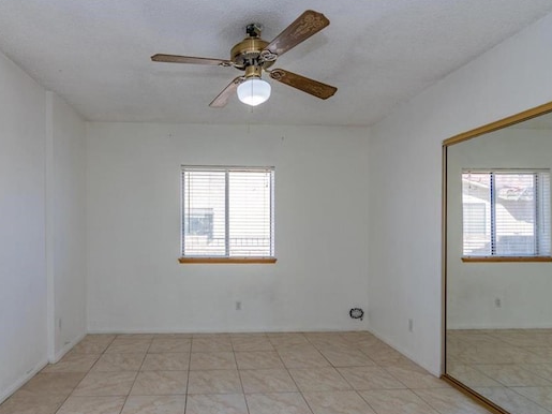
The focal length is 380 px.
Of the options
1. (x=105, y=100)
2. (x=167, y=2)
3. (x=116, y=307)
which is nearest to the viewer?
(x=167, y=2)

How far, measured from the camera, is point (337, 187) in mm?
4803

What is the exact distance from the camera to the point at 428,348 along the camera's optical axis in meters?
3.46

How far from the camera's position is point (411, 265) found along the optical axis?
3.79 m

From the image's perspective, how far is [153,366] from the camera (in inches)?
135

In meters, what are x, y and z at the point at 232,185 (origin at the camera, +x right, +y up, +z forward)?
(-0.55, 0.27, 4.68)

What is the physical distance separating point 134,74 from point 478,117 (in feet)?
8.76

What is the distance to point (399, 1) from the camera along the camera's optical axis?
2.09 m

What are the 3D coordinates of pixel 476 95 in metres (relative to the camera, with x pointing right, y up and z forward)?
(1.49, 0.82, 2.89)

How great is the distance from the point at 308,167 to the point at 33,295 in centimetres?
320

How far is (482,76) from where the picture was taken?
111 inches

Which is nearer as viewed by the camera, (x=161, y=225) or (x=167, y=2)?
(x=167, y=2)

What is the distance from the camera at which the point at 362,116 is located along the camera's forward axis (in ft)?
14.3

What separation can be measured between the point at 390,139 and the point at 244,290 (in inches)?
95.6

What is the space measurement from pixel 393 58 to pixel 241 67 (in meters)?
1.25

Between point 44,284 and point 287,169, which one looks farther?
point 287,169

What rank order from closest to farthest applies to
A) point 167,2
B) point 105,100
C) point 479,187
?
point 167,2
point 479,187
point 105,100

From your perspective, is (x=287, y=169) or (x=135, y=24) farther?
(x=287, y=169)

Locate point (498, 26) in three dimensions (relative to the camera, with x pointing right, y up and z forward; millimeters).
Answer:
(1355, 1100, 2381)

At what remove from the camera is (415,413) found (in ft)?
8.75

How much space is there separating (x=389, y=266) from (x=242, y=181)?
1.99 meters

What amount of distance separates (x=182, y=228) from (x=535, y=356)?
3.55 meters

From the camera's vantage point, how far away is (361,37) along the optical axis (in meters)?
2.48
